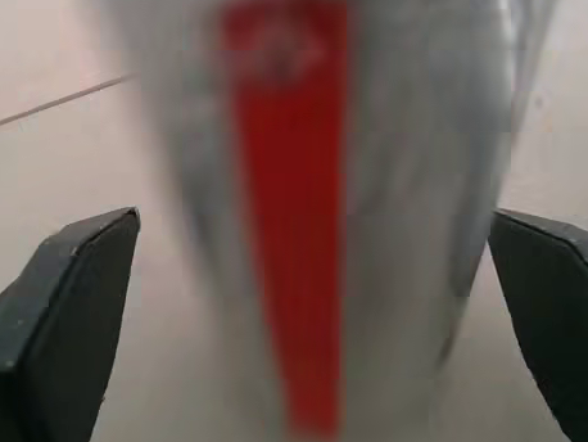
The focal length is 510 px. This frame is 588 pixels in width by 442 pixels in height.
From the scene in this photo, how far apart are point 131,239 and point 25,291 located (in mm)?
25

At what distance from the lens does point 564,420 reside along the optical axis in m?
0.078

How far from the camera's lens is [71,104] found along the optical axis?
185 mm

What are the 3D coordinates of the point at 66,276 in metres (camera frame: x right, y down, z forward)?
(-0.030, 0.007, 0.065)

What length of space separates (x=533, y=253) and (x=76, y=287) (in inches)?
2.70

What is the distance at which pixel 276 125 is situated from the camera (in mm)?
60

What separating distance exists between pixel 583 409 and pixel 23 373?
0.073m

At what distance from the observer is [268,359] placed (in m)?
0.081

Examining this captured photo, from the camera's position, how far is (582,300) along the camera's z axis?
0.072 meters

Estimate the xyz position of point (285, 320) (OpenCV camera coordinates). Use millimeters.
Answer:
(-1, 14, 73)

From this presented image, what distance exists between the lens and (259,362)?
0.083 metres

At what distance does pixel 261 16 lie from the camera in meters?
0.083

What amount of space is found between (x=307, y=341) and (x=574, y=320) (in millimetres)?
38

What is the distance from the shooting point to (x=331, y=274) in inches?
2.68

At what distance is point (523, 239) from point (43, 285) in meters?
0.073

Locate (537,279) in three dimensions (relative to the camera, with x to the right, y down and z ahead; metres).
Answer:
(0.038, 0.009, 0.082)

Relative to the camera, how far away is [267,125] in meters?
0.061
